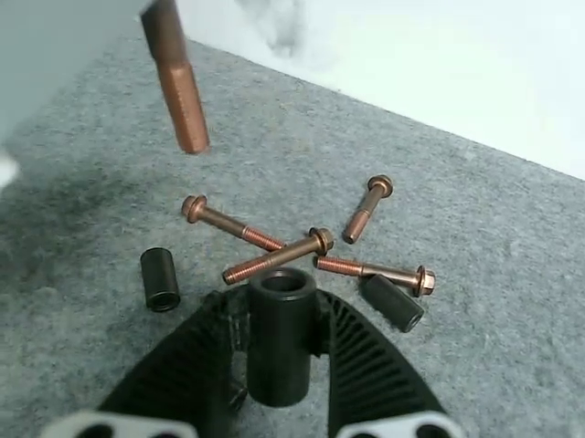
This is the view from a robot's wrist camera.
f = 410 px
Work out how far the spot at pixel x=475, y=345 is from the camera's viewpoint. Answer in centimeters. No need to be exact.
About 24 cm.
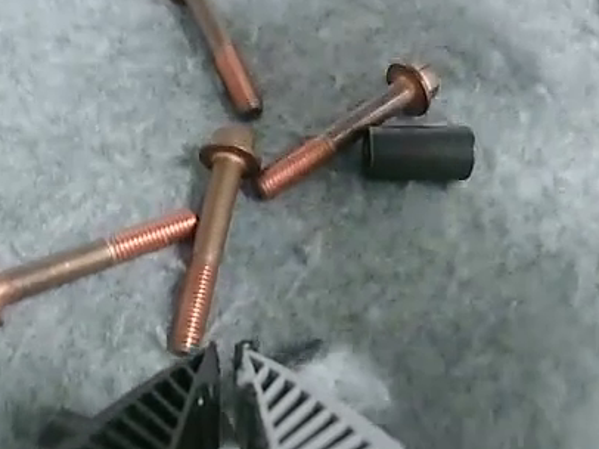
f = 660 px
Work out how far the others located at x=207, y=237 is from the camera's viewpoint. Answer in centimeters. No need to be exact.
About 20 cm.
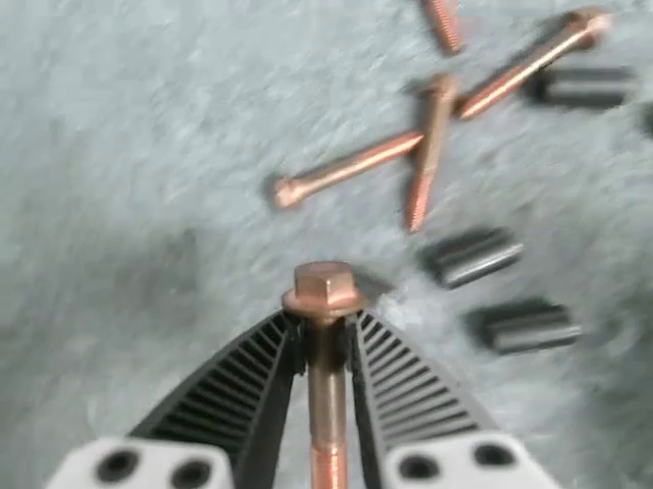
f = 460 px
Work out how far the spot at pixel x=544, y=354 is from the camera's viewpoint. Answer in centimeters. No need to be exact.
About 21 cm.
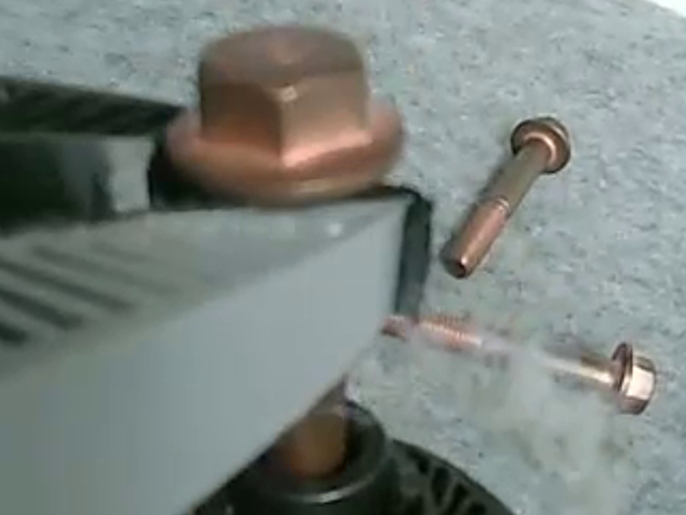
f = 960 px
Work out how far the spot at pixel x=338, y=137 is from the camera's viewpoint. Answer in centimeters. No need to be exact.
About 9 cm.
